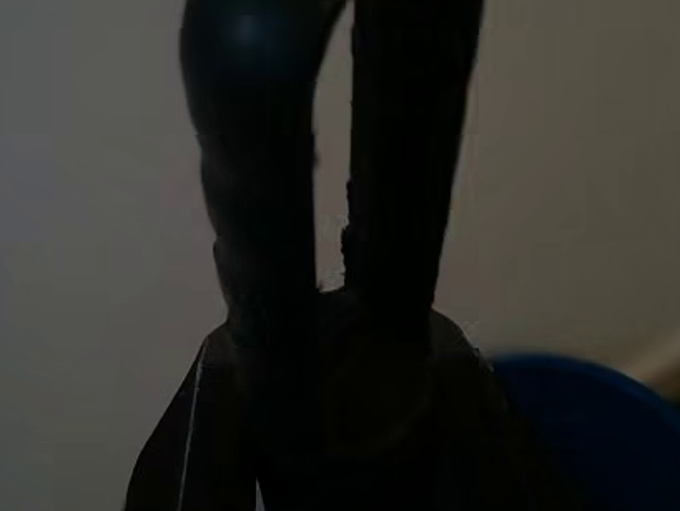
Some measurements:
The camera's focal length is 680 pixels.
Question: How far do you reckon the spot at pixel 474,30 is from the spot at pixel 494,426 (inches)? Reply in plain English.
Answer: The Euclidean distance from the spot at pixel 474,30 to the spot at pixel 494,426 measures 1.6in.

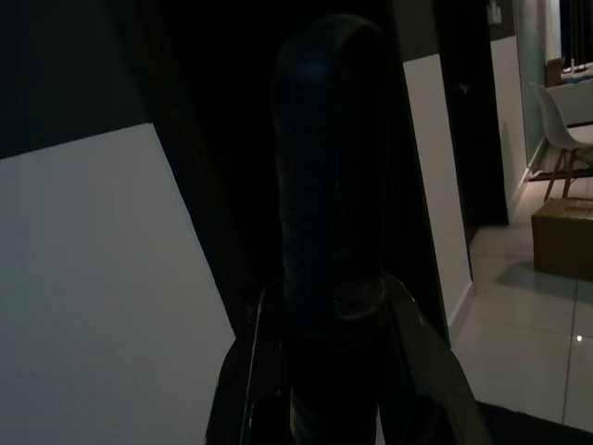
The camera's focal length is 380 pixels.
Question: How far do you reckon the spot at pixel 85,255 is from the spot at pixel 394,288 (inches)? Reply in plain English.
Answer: The Euclidean distance from the spot at pixel 85,255 to the spot at pixel 394,288 measures 14.4in.

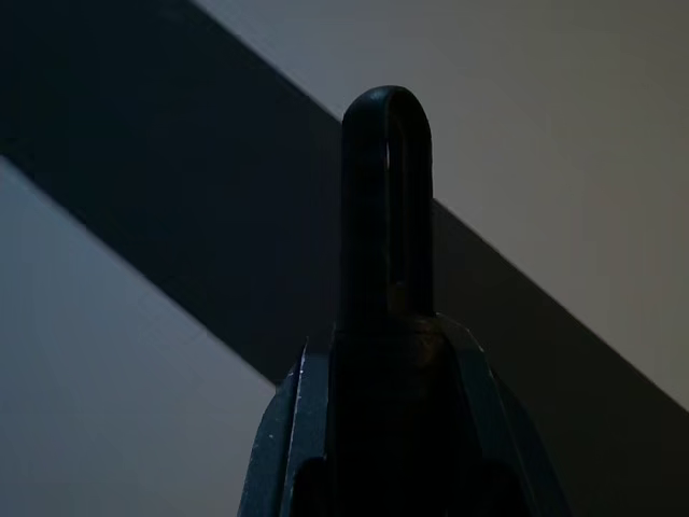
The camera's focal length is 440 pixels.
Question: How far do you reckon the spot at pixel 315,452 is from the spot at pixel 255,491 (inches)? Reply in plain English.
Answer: The Euclidean distance from the spot at pixel 315,452 to the spot at pixel 255,491 measures 0.4in.

